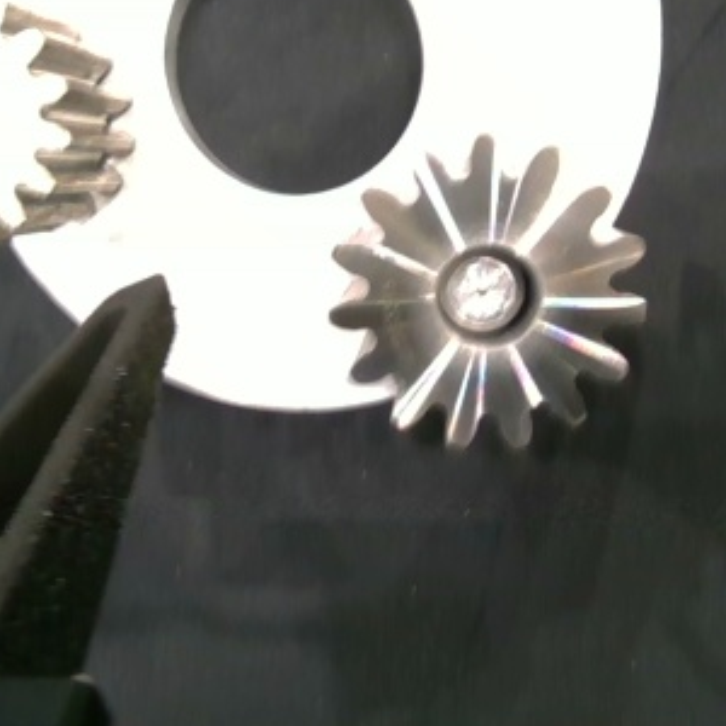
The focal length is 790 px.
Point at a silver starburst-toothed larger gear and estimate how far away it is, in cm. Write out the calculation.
Position in the image: (490, 306)
Endpoints: (369, 349), (631, 235)
Size in pixels = √((631 - 369)² + (349 - 235)²) = 286 px
Real size ≈ 4.4 cm
Depth = focal length · real size / size in pixels = 790 · 4.4 / 286 = 12.2 cm
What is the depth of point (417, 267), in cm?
11.8
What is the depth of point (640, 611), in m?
0.172
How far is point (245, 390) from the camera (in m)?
0.166
